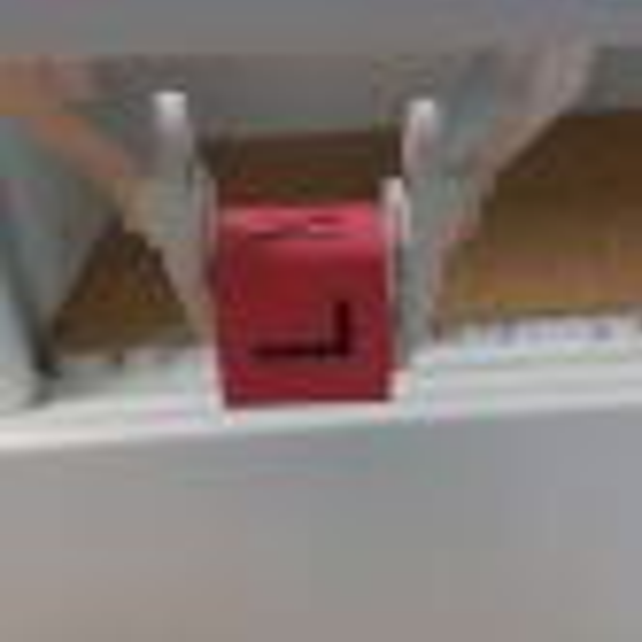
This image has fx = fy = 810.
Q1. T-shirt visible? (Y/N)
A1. N.

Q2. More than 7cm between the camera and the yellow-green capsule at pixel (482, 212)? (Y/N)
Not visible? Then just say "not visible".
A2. not visible

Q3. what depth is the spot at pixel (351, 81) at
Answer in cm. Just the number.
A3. 57.0

